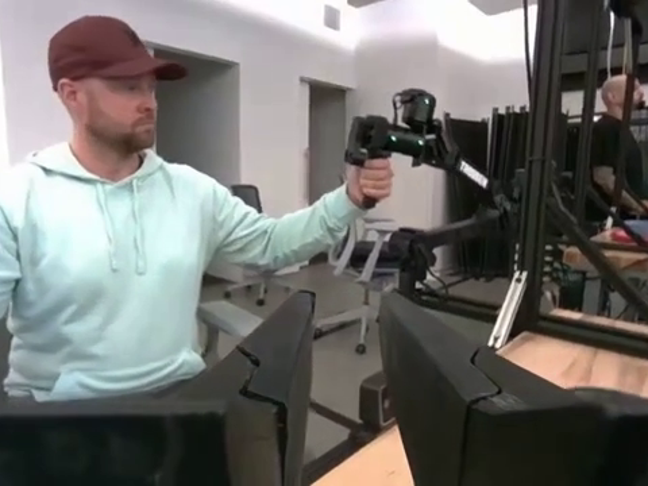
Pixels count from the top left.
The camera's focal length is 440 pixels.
Tell me how far into the scene point (199, 35) sits, measured from the camera. Use metres.
=> 3.68
What is the depth separation between point (185, 419) and point (423, 185), the farther of the two in metres?
=> 3.88
Could you work out the distance between point (423, 185) and point (451, 103) in metres?
=> 1.09
does point (458, 299) sit further than 1.7m away from the lens
(Y/N)
=> N.
Looking at this photo, what's the depth of point (451, 103) in metres?
=> 4.41
What's the camera depth reading for point (170, 97) in metres?
=> 4.14
What's the straight distance from point (174, 127) over to point (185, 419) in metres?
=> 4.52
How far is point (174, 127) from me, looking through this camera in metres?
=> 4.18
